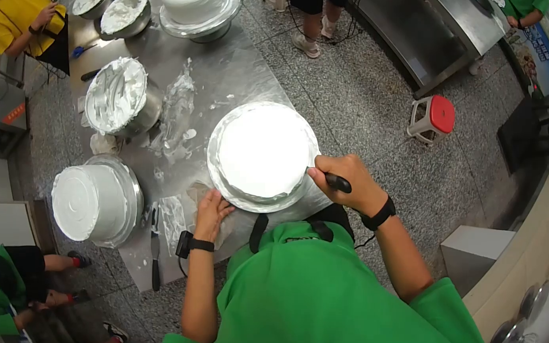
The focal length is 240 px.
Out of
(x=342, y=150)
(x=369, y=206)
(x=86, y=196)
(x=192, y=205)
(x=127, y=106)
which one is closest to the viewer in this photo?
(x=369, y=206)

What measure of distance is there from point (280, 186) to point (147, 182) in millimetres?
467

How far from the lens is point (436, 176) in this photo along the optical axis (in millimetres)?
1448

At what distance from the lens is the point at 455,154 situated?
1.447 metres

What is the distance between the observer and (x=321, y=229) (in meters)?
0.590

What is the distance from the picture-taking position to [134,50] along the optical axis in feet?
2.549

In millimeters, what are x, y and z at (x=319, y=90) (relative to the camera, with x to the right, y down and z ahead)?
(296, -528, 1509)

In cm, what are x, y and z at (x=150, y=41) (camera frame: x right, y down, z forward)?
(-48.7, -51.4, 77.1)

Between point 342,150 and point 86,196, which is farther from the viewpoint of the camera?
point 342,150

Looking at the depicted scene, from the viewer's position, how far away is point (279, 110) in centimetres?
60.8

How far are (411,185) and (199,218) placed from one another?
4.670 feet

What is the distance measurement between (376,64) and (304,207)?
130.3 cm

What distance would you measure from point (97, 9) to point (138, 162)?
0.800 metres

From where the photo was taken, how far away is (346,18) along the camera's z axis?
149.5 centimetres

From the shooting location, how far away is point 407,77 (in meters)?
1.446

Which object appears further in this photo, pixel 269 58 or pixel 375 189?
pixel 269 58

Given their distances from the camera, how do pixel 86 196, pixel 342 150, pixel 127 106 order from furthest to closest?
1. pixel 342 150
2. pixel 127 106
3. pixel 86 196

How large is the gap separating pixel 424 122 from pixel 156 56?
1.522 metres

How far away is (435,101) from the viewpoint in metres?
1.231

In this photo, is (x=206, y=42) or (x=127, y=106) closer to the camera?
(x=127, y=106)

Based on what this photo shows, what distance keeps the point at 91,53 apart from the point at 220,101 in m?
0.704

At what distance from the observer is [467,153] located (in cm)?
143.5

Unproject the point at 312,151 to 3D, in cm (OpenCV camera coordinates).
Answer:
(9.9, -5.1, 62.0)
